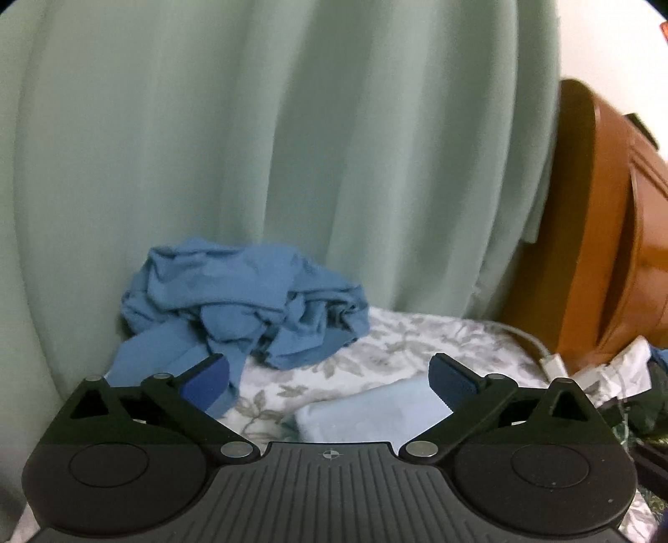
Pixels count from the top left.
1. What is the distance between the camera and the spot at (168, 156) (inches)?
~16.1 inches
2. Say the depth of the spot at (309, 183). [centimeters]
~48.1 centimeters
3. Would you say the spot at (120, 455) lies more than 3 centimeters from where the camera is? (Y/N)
Y
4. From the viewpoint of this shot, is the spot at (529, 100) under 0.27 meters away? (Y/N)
N
